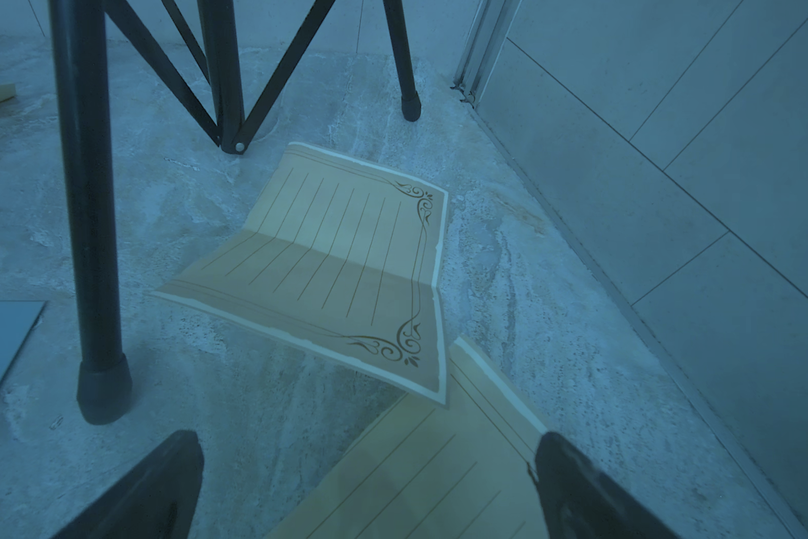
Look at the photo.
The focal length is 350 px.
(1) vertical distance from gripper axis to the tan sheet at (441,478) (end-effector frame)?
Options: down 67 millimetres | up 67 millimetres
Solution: down 67 millimetres
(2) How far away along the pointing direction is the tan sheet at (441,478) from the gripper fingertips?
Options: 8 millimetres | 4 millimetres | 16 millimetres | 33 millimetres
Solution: 33 millimetres
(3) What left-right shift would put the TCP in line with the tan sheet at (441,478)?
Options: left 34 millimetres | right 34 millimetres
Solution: right 34 millimetres
